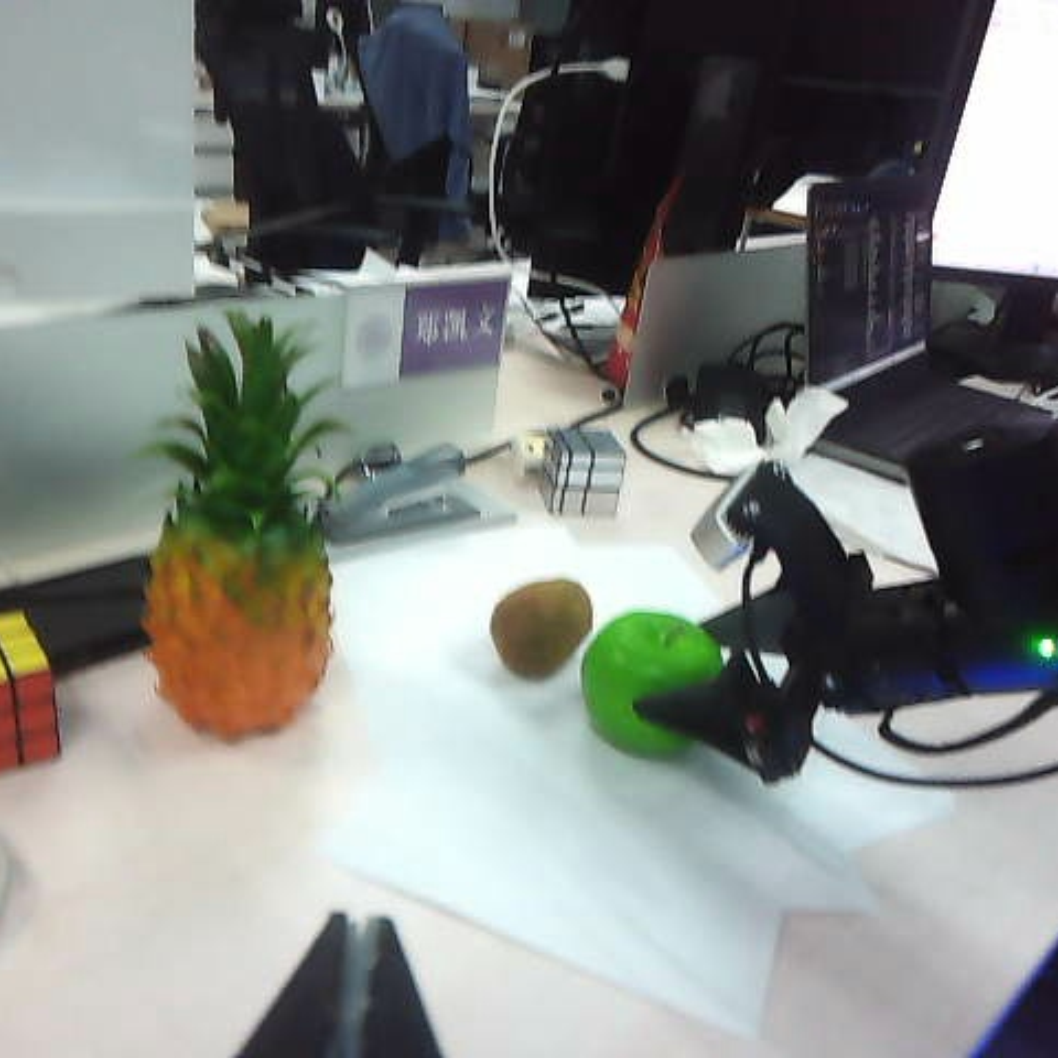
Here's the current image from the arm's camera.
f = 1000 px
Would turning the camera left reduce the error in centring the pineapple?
yes
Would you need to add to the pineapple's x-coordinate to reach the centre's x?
yes
